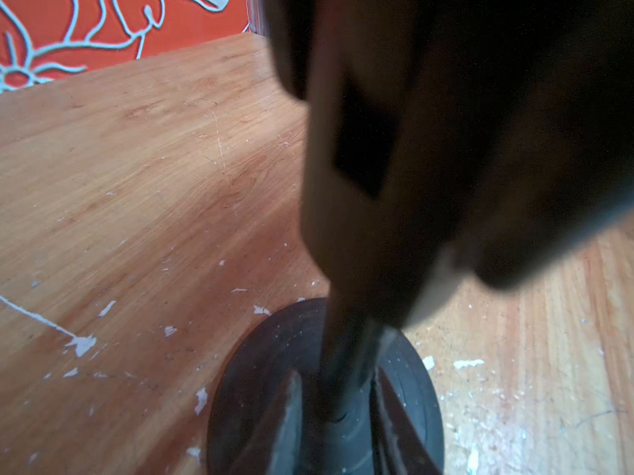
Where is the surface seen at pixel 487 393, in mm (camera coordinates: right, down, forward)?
(97, 83, 148)

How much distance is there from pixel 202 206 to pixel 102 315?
99 mm

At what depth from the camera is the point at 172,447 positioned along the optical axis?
0.430ft

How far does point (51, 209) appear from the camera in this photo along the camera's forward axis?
22.4 centimetres

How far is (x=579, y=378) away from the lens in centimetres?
15.4

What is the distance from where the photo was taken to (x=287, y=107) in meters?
0.368

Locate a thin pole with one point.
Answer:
(346, 361)

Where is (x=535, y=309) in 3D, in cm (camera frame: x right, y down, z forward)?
(15.6, 4.8, 18.2)

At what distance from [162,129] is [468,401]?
366 millimetres

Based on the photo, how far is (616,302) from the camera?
188 mm

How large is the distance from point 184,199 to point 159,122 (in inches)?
5.58

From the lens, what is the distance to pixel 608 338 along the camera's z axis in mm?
170

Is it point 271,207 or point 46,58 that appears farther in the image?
point 46,58

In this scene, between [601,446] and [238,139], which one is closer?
[601,446]

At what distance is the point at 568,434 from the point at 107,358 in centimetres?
25.1

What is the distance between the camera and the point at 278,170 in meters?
0.274

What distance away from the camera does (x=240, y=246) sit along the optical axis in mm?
209

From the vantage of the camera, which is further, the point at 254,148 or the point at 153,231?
the point at 254,148
